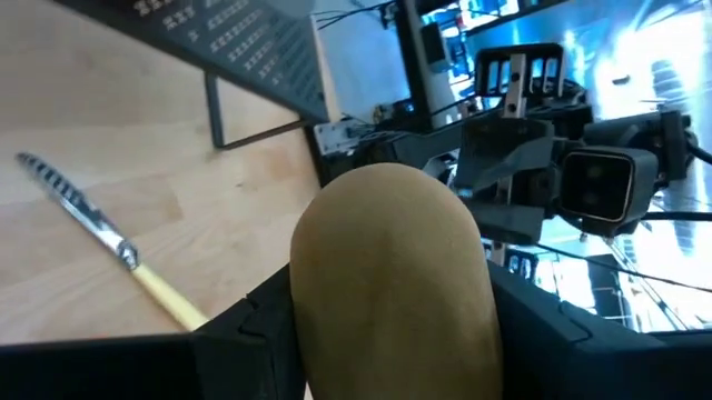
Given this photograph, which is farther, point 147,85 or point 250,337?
point 147,85

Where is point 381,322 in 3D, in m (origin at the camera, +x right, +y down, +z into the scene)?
(0.004, 0.024, 0.071)

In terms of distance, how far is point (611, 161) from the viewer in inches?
9.23

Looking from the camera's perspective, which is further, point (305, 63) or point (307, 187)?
point (307, 187)

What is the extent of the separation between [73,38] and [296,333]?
336mm

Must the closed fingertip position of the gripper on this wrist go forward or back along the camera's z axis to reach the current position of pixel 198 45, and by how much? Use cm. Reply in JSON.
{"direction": "forward", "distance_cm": 10.5}

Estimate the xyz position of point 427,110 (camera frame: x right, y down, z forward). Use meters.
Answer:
(0.193, -0.262, 1.010)

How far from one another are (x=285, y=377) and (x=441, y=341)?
0.032 meters

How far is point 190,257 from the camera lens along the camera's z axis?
1.130 feet

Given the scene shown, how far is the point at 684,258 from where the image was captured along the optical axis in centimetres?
325.1

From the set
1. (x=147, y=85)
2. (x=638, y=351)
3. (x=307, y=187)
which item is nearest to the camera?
(x=638, y=351)

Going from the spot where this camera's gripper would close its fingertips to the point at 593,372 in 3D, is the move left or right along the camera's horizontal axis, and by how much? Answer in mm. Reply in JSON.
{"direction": "right", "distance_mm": 27}

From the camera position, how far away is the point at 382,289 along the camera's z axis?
7.1 centimetres

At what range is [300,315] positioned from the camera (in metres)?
0.075

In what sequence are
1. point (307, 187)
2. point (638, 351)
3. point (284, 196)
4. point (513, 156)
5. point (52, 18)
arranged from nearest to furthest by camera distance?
point (638, 351) → point (513, 156) → point (52, 18) → point (284, 196) → point (307, 187)

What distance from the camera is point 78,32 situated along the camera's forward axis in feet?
0.945

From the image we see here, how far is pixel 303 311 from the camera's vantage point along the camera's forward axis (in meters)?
0.075

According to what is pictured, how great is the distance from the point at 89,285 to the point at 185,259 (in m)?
0.085

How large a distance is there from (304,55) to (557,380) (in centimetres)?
34.0

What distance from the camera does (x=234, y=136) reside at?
43.7 cm

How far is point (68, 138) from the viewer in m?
0.265

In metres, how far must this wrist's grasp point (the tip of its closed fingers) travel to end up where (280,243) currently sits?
0.388

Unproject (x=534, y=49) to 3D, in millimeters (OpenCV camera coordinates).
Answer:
(122, -107, 248)

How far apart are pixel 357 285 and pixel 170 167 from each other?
1.083 ft

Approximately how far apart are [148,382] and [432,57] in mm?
1146

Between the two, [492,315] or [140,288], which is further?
[140,288]

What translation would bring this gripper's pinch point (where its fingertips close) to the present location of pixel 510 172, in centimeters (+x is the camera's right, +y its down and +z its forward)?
(8.4, -3.8, 11.3)
